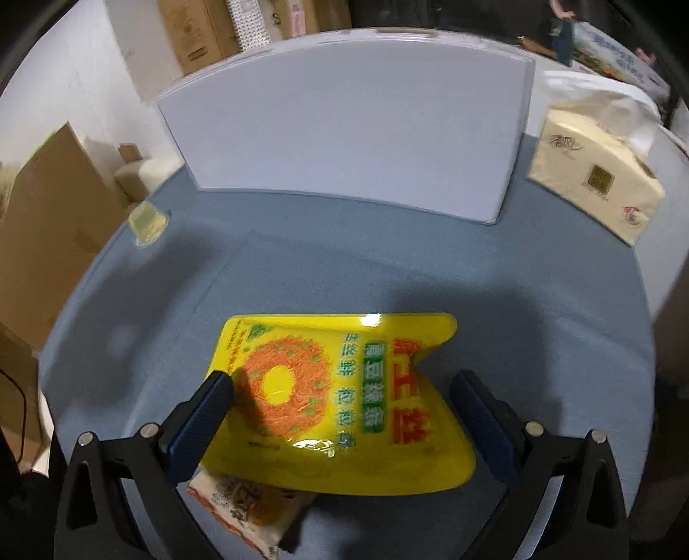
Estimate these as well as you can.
Let me know the depth of pixel (x=463, y=322). Report lengths in millimeters. Use a full sentence. -> The camera is separated from pixel (x=463, y=322) by 129 millimetres.
How far back from the lens is pixel (x=424, y=230), in millimeters? Use a full sentence. -> The photo places pixel (x=424, y=230) at a depth of 165 millimetres.
Give the depth of pixel (x=420, y=223) relative to the camera. Report lengths in millimeters. Use a full sentence. -> From the lens, pixel (x=420, y=223) is about 168 millimetres away.
What's the distance between pixel (x=424, y=230) and pixel (x=463, y=322), in millimeters? Use a full sentence. -> In the real scene, pixel (x=424, y=230) and pixel (x=463, y=322) are separated by 68 millimetres, point to point.
How much distance separates the camera from pixel (x=414, y=187), in millimeters? Use a full sentence. -> The estimated depth of pixel (x=414, y=187) from the camera is 162 millimetres.
